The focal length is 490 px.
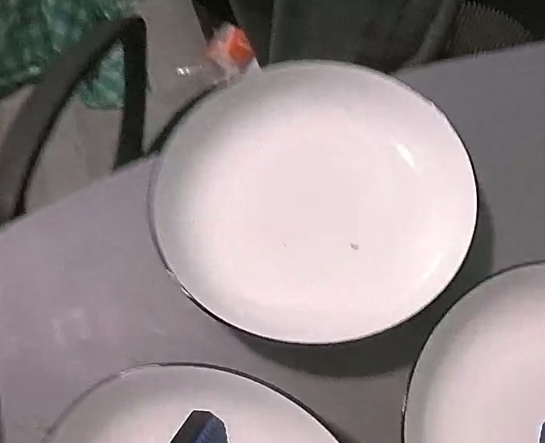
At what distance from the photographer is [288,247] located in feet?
0.743

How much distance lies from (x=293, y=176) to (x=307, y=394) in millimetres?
107

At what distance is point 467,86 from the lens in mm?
271

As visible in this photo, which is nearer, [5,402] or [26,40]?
[5,402]

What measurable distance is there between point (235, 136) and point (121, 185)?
0.217ft

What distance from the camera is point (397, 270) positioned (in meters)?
0.220

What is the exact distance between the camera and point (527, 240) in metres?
0.223

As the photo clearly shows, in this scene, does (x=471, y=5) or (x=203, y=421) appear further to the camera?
(x=471, y=5)

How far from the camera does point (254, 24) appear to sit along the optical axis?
43.7 cm

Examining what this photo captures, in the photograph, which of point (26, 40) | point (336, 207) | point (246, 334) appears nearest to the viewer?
point (246, 334)

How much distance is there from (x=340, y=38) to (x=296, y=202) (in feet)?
0.802

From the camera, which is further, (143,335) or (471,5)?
(471,5)

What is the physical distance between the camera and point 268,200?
24.0 cm

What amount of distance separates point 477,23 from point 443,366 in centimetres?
31.3

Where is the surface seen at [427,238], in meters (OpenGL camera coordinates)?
(0.074, -0.008, -0.227)

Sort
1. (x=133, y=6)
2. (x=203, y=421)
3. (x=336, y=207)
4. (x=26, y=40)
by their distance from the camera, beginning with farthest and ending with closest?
(x=133, y=6) → (x=26, y=40) → (x=336, y=207) → (x=203, y=421)

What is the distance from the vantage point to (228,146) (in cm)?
25.1

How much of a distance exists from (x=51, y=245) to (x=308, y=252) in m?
0.139

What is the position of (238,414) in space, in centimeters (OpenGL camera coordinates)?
(-1.6, -7.6, -18.6)

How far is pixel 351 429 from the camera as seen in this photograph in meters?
0.191

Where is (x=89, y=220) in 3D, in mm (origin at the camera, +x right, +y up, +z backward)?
(-99, 3, -250)

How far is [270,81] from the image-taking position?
0.256m

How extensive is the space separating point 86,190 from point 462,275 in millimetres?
202
